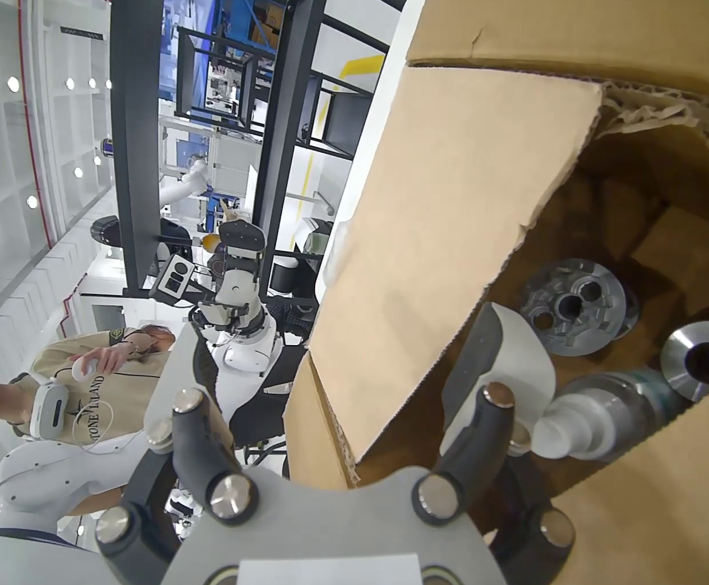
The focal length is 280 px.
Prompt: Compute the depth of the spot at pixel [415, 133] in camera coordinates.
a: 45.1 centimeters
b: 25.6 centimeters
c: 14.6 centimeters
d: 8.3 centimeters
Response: c

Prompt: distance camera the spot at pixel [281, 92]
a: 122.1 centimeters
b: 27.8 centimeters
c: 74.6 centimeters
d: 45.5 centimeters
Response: c

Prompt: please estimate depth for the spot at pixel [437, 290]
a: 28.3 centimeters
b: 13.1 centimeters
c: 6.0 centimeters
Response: b

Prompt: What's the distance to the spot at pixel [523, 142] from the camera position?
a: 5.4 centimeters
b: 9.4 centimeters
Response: b

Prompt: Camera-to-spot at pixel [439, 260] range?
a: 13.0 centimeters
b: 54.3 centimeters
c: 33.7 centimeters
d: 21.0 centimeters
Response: a

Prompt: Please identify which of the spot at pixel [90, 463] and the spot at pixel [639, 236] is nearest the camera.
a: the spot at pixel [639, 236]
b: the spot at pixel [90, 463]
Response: a

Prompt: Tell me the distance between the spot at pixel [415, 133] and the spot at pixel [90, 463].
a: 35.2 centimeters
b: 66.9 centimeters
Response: b

